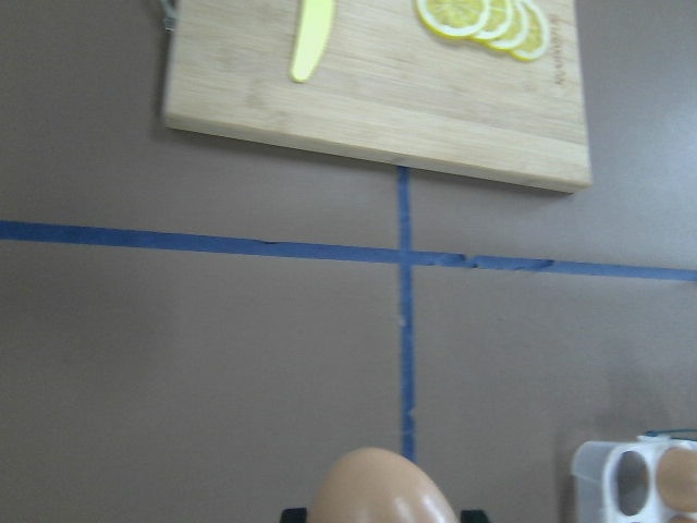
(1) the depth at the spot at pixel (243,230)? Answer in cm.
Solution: about 31.2 centimetres
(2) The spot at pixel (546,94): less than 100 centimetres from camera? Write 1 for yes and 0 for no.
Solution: 1
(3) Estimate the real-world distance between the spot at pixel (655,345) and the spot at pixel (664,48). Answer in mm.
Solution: about 313 millimetres
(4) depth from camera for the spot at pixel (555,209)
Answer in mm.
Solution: about 415 millimetres
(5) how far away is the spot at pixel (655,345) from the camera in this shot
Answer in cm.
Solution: about 42.9 centimetres
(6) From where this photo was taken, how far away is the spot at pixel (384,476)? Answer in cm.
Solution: about 16.7 centimetres
